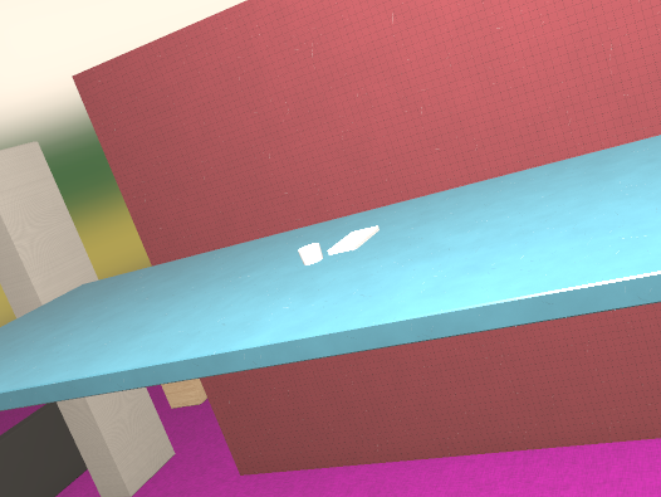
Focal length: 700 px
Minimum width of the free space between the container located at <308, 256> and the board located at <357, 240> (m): 0.010 meters
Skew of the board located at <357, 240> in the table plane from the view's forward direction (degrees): 32°
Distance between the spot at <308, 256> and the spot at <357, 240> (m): 0.083 meters
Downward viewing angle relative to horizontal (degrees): 11°
